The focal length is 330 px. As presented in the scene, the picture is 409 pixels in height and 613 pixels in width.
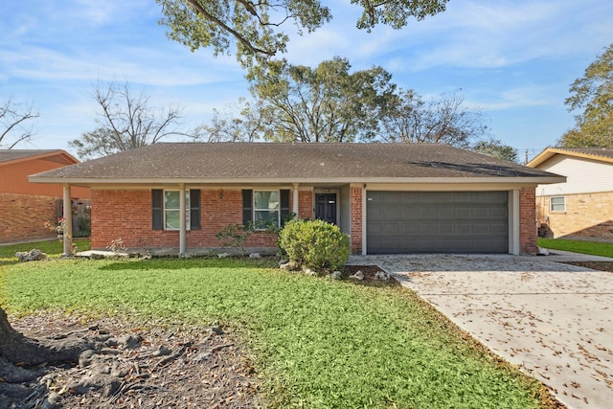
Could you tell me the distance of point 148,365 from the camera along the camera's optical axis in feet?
10.3

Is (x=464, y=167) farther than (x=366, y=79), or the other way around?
(x=366, y=79)

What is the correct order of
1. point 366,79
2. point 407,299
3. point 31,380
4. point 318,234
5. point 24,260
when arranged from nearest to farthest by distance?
point 31,380 < point 407,299 < point 318,234 < point 24,260 < point 366,79

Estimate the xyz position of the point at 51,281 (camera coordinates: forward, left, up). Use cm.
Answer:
(691, 535, -161)

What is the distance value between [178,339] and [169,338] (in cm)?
12

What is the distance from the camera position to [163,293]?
586cm

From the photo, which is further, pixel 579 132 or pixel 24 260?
pixel 579 132

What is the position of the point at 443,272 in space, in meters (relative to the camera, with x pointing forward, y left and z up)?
(8.14, -3.40, -1.68)

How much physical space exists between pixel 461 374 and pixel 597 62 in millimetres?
32637

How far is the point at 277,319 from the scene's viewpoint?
4.57 metres

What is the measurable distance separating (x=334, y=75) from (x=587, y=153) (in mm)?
16632

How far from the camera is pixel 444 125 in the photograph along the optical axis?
27.2 m

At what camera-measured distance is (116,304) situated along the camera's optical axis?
207 inches

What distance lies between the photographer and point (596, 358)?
3.67 metres

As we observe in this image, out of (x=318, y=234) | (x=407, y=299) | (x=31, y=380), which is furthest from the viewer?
(x=318, y=234)

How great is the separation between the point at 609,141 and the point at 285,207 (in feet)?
88.7

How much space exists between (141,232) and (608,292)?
497 inches

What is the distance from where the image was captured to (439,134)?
27406 millimetres

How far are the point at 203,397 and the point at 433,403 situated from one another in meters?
1.90

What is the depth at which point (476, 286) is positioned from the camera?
6.75m

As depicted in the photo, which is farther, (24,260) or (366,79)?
(366,79)

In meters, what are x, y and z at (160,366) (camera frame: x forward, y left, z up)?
(3.16, 1.40, -1.55)

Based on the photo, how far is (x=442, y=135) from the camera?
1080 inches
